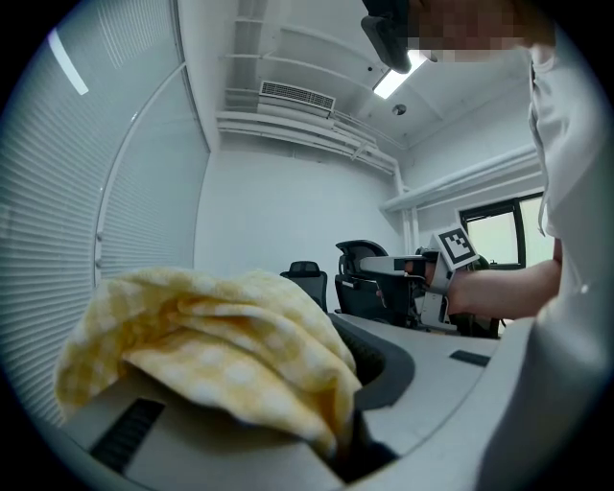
Prompt: which one is more distant the point at (190, 253) or the point at (381, 155)
Response: The point at (381, 155)

Prompt: Please report the distance between the lens and the point at (266, 196).
Response: Approximately 1.83 meters

Prompt: Tell me how far it is between the point at (399, 252) and the point at (266, 196).
Response: Approximately 2.57 meters

